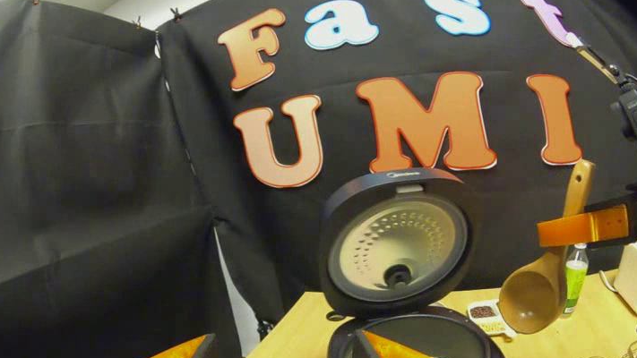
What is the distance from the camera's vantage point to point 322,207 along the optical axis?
2.959 ft

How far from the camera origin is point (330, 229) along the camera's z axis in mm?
338

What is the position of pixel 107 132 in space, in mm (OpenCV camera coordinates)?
(-623, -186, 690)

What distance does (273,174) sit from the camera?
948 mm

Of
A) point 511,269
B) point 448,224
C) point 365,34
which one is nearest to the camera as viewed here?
point 448,224

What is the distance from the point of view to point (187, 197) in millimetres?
996

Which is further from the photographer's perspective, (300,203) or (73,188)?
(300,203)

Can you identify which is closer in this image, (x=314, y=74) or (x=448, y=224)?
(x=448, y=224)

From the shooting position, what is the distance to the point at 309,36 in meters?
0.851

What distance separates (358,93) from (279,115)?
0.903ft

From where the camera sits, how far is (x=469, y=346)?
0.292m

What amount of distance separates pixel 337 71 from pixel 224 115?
0.462m

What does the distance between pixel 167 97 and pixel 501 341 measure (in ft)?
4.612

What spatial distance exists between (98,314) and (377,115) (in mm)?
980

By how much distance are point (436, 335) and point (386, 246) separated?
0.606 feet

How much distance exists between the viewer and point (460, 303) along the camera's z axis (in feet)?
2.058

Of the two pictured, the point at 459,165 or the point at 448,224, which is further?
the point at 459,165

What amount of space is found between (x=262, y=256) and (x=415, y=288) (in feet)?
2.786

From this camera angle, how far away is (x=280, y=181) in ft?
3.085

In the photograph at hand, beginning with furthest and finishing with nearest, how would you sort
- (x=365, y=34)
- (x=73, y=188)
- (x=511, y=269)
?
(x=365, y=34) > (x=511, y=269) > (x=73, y=188)

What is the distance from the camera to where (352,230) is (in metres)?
0.348

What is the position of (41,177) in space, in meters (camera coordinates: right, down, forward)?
(-0.639, -0.036, 0.438)

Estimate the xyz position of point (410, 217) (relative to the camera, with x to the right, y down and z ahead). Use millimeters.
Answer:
(118, 53, 348)
